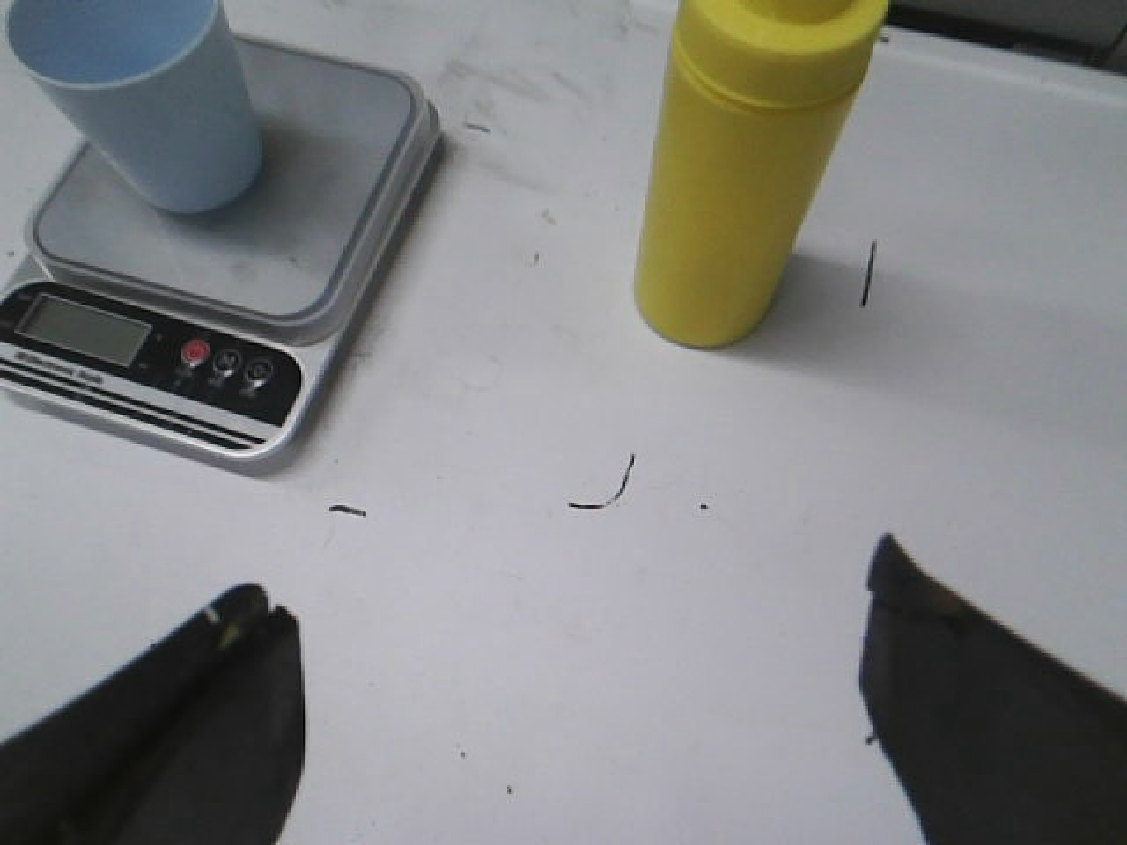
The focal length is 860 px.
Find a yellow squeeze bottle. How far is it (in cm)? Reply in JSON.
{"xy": [765, 74], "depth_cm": 25.5}
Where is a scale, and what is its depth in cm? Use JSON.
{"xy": [182, 333], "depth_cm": 37.1}
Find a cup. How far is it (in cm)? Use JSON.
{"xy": [185, 80], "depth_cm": 31.0}
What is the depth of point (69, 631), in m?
0.34
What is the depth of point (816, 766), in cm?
31.9
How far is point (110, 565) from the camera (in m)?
0.35
